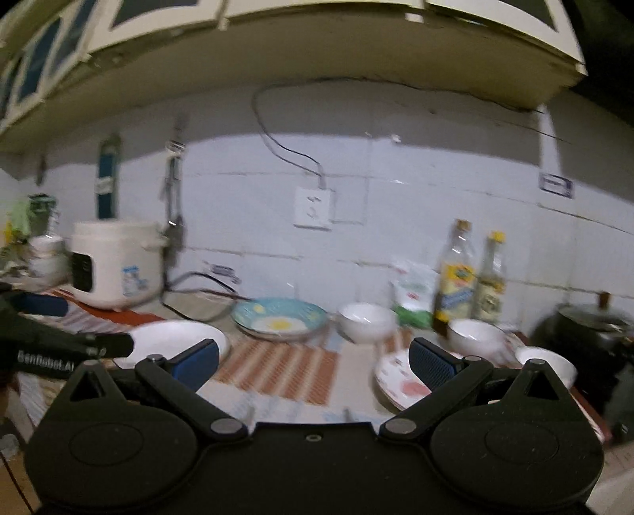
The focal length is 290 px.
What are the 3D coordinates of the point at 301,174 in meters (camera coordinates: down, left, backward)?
(-0.239, 0.028, -0.678)

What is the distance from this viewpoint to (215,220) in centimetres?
74.5

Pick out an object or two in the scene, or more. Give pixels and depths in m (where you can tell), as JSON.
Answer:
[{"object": "blue plate", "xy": [279, 317], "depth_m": 0.655}, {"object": "bowls", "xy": [367, 321]}, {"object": "white plate", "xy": [174, 341], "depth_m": 0.488}, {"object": "pink plate", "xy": [396, 386], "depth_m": 0.407}]

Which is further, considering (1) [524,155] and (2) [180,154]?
(2) [180,154]

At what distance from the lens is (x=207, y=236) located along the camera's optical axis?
75.9cm

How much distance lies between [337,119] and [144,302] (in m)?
0.66

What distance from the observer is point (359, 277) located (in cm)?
70.3

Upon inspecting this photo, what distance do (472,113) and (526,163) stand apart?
18.4 cm

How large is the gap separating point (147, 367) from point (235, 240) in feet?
2.27

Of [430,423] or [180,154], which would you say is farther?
[180,154]

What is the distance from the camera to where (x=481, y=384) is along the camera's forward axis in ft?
0.24

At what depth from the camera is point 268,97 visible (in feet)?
2.13

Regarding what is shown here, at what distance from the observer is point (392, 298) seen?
0.68 metres

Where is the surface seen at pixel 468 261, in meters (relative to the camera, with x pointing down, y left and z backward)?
(-0.030, -0.345, -0.595)

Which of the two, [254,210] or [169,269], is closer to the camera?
[254,210]

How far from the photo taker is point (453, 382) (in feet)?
0.24

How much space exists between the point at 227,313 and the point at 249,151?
40.2 centimetres

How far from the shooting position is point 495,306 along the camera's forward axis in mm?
580
